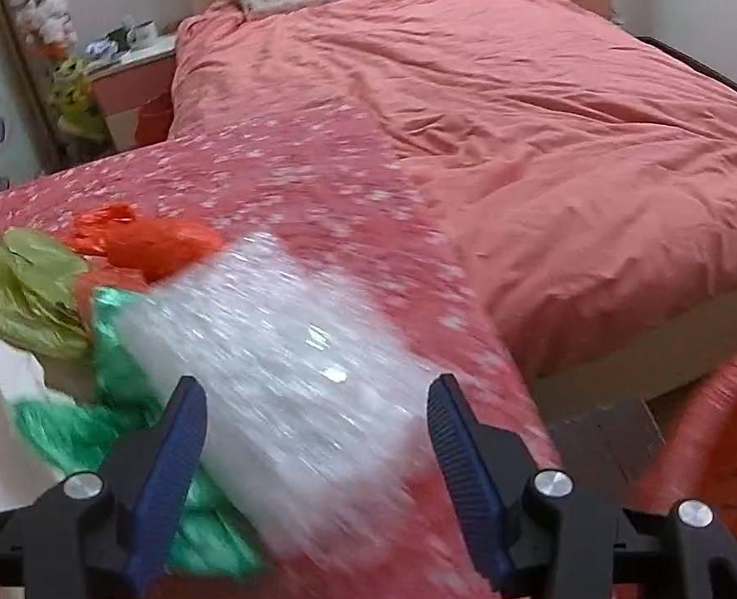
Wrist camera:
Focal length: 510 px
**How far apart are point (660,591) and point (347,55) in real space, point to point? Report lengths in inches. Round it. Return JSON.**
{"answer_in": 57}

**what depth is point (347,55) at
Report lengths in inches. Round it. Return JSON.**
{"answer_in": 52}

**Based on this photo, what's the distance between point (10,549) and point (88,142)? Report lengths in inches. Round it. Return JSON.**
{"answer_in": 99}

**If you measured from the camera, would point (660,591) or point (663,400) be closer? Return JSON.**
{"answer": "point (660,591)"}

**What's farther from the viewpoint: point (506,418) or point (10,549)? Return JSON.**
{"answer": "point (506,418)"}

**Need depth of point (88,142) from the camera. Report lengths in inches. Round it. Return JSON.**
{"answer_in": 82}

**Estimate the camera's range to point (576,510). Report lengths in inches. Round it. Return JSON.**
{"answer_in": 3}

